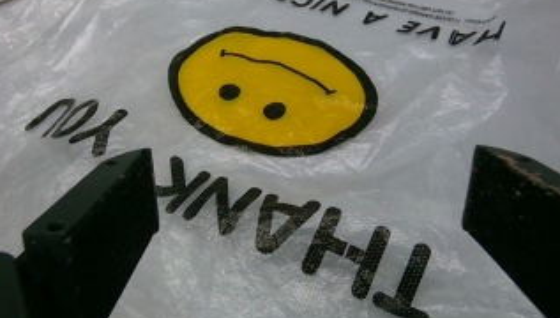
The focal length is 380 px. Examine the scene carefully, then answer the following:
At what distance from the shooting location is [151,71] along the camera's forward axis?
232 mm

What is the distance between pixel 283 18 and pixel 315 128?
0.327ft

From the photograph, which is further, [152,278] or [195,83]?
[195,83]

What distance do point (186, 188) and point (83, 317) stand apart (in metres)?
0.111

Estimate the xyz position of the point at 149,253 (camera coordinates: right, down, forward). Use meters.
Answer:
(-0.054, 0.039, 0.158)

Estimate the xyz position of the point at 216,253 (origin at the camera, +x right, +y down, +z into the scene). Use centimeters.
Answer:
(-2.6, 3.8, 15.6)

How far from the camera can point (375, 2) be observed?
25.6 cm

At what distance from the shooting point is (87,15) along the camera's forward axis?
0.905 ft

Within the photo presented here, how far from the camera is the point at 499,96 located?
0.650ft

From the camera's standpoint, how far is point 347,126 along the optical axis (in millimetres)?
193

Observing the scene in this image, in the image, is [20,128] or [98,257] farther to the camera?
[20,128]

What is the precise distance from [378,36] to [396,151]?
0.293 ft

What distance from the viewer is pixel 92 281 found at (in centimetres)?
7.0

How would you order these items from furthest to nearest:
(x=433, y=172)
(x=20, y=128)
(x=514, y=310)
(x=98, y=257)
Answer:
(x=20, y=128), (x=433, y=172), (x=514, y=310), (x=98, y=257)

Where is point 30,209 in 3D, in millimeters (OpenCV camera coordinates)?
(-117, 24, 177)

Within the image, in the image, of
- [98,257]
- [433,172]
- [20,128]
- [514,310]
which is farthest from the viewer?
[20,128]

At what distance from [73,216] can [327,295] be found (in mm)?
101

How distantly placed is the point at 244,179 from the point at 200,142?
0.034m

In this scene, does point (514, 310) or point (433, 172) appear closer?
point (514, 310)

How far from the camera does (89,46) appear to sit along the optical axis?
0.253 meters

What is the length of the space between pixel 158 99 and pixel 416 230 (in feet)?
0.496

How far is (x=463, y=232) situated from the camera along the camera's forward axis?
0.506 ft

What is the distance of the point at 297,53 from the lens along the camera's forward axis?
0.230 metres
